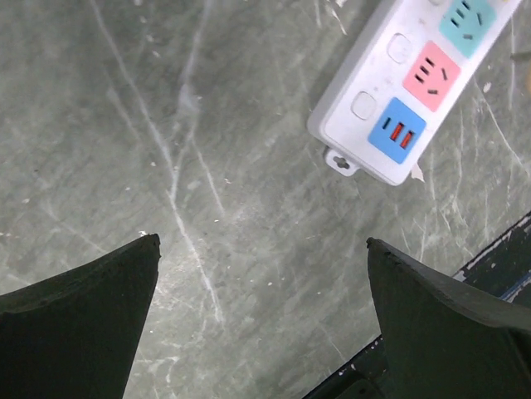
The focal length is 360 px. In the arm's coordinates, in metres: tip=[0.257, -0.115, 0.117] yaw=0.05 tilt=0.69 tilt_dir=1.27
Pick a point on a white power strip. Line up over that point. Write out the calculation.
White power strip: pixel (426, 41)
Spot straight below the gripper: (226, 189)
Error right in the picture ≈ 0.126 m
Error up in the picture ≈ 0.099 m
Picture right, in the arm's axes = (cos(yaw), sin(yaw)) = (cos(0.05), sin(0.05)) = (0.999, 0.050)
Picture up, in the arm's axes = (-sin(yaw), cos(yaw)) = (-0.050, 0.999)
Move = error right · picture right + error up · picture up = 0.126 · (0.999, 0.050) + 0.099 · (-0.050, 0.999) = (0.121, 0.105) m
Goal = tip + move = (0.257, -0.115) + (0.121, 0.105) = (0.378, -0.010) m
Length of the move = √(0.121² + 0.105²) = 0.160 m
Lined up already (within 0.02 m)? 0.160 ≥ 0.02, so no
